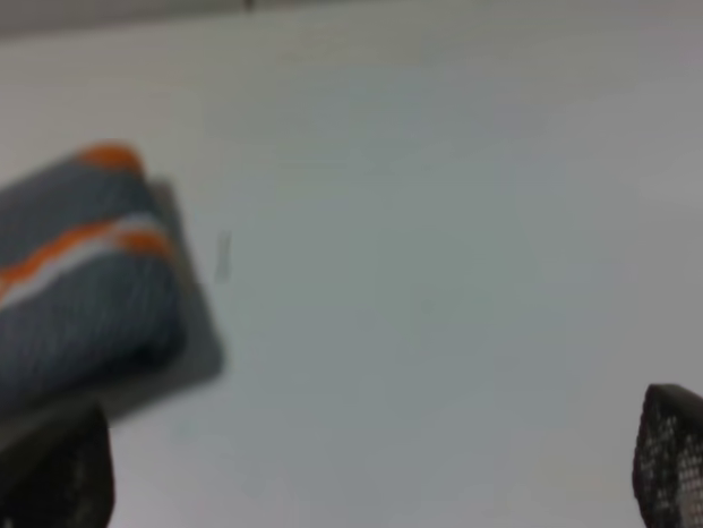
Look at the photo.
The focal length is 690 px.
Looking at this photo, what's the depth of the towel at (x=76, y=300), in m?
0.40 meters
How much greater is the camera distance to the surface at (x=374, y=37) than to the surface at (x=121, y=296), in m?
0.21 meters
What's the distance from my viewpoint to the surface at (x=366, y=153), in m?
0.53 meters
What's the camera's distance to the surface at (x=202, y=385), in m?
0.42 meters
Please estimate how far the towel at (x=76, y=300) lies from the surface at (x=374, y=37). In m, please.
0.36 meters
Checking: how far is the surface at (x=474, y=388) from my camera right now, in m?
0.41 meters
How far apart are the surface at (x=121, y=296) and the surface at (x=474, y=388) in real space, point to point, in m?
0.21 meters
